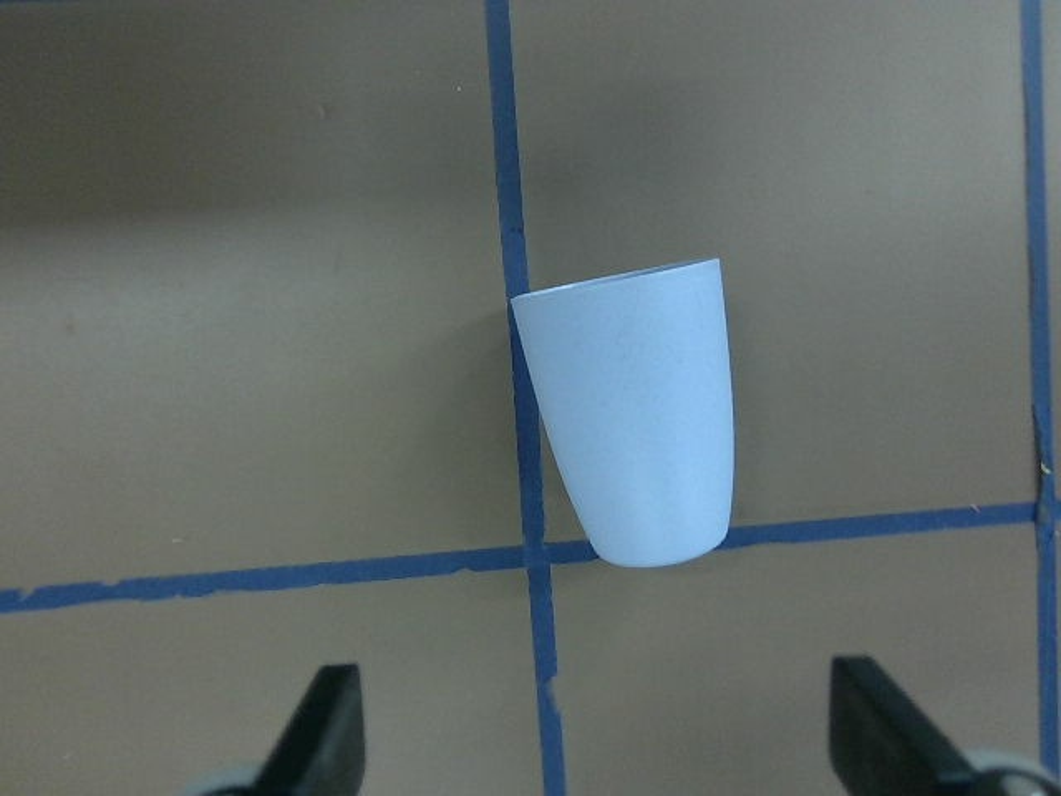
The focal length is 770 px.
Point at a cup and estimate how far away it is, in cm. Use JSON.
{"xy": [627, 349], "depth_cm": 25.3}
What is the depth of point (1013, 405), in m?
0.35
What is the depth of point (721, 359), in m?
0.28
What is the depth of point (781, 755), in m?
0.35
